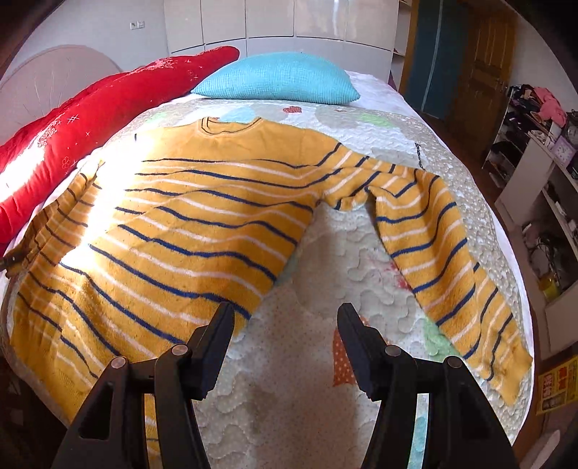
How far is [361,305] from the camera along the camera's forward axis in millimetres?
180

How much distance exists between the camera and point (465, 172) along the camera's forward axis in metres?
0.286

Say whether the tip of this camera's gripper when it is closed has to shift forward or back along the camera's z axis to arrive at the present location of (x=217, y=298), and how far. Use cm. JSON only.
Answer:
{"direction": "forward", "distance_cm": 2.8}

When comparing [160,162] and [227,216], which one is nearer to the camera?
[227,216]

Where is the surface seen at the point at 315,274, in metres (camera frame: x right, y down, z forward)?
(0.027, 0.023, 0.198)

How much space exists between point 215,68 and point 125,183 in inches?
33.06

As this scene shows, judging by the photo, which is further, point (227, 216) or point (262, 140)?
point (262, 140)

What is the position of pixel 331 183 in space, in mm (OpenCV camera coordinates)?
(54, -77, 250)

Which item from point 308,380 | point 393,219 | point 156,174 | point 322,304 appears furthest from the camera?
point 156,174

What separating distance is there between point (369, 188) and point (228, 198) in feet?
0.509

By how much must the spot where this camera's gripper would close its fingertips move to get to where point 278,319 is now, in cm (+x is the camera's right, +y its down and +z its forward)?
(-0.7, 2.0, 4.4)

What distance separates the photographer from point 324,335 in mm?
164

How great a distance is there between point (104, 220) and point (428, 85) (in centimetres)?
331.5

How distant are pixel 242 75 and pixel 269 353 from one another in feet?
1.941

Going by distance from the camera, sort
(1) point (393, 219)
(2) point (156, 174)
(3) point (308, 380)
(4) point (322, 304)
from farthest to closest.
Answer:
1. (2) point (156, 174)
2. (1) point (393, 219)
3. (4) point (322, 304)
4. (3) point (308, 380)

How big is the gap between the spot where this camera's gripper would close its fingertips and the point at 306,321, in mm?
51

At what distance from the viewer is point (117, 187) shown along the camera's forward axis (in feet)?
0.965

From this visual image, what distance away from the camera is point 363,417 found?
0.123 m

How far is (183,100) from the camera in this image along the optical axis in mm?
550

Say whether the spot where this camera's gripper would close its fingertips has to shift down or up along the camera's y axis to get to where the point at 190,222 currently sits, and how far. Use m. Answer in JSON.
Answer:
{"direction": "up", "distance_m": 0.065}

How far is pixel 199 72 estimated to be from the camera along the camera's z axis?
64.4 centimetres

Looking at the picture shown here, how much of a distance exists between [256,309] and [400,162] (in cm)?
31.1

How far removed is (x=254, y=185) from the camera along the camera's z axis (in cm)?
25.9

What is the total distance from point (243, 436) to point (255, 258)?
0.486 feet

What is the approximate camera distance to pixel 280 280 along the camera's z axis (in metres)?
0.195

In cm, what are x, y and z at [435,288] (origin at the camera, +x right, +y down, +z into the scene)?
(14.5, 3.9, 17.8)

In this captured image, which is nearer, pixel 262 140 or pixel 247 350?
pixel 247 350
